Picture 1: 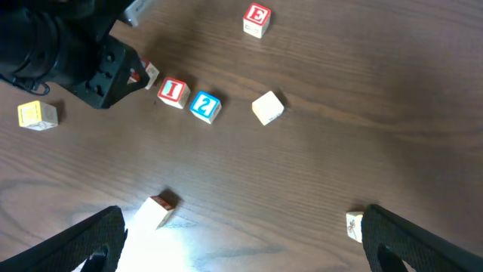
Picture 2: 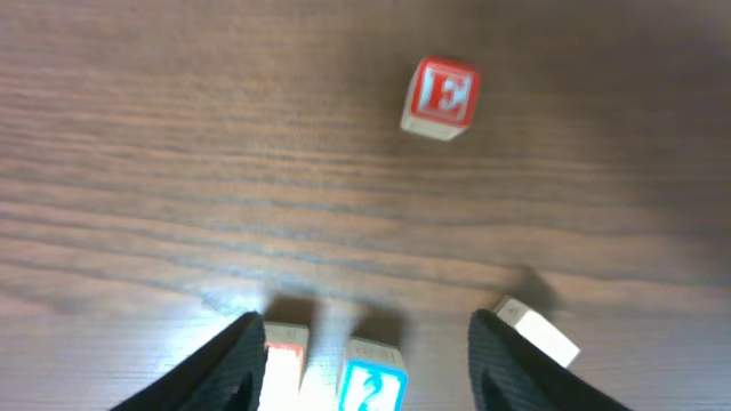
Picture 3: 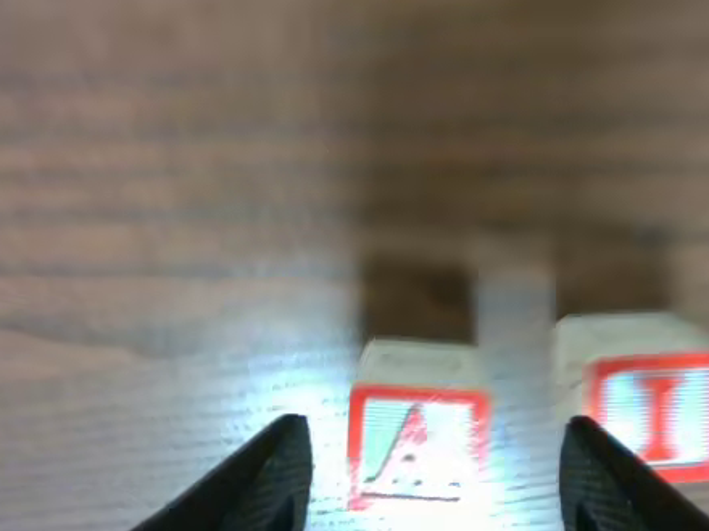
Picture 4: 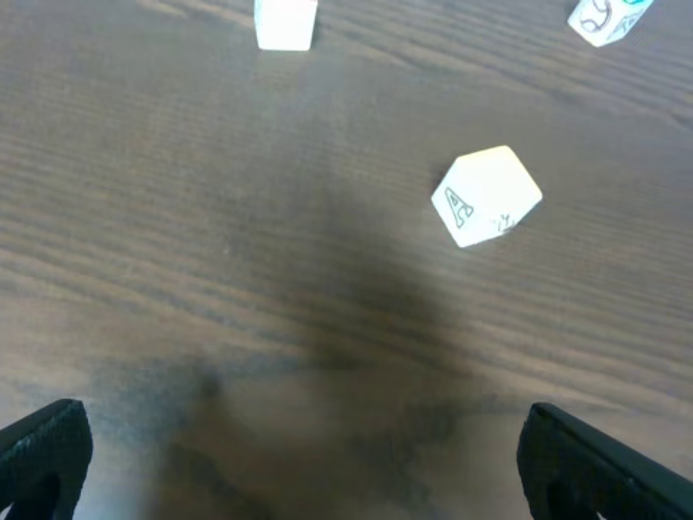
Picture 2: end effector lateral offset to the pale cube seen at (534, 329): 84 mm right
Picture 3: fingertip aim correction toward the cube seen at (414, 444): 3 mm left, 13 mm down
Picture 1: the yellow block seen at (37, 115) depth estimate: 323 mm
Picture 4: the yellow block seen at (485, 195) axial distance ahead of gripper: 118 mm
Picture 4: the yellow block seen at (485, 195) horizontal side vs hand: right
